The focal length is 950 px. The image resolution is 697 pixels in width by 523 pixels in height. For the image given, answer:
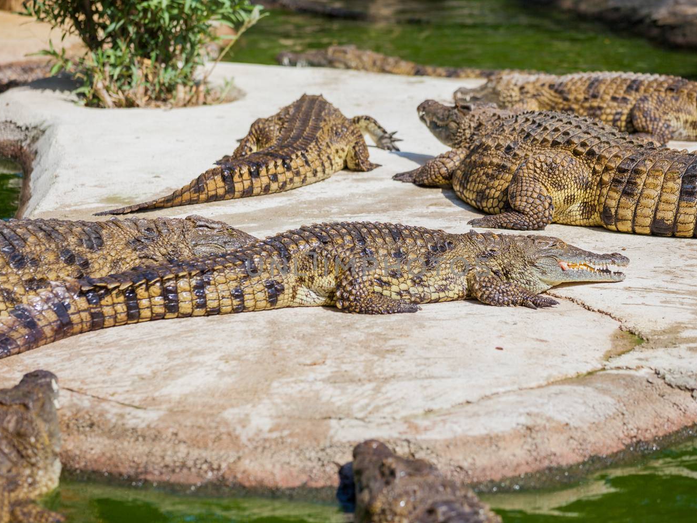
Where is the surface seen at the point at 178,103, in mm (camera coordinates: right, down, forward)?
(-1805, -1682, 10096)

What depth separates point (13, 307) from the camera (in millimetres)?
4920

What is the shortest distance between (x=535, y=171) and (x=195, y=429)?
11.9 feet

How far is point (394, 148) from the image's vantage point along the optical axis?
8.93 m

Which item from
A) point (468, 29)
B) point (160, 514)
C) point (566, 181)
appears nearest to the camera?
point (160, 514)

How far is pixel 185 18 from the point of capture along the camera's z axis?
387 inches

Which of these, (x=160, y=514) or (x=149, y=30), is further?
(x=149, y=30)

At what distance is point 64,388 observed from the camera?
14.0ft

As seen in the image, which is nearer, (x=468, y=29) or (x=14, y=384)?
(x=14, y=384)

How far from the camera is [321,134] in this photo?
8.09 meters

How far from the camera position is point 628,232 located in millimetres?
6543

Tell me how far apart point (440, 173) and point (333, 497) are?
4136 millimetres

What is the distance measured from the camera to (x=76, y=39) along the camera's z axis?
49.6 feet

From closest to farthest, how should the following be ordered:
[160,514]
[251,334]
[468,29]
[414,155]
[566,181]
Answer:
[160,514], [251,334], [566,181], [414,155], [468,29]

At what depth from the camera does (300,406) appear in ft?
13.5

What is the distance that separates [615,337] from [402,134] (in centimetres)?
493

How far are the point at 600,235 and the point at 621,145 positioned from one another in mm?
769

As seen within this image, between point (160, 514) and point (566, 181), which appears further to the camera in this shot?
point (566, 181)

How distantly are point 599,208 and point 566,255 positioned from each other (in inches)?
47.5

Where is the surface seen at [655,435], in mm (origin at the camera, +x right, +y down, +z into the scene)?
(1369, 777, 4195)

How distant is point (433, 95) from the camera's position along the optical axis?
428 inches

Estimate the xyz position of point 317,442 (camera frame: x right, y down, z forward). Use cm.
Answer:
(-13, 75, 392)

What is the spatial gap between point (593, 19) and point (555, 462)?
15928 mm
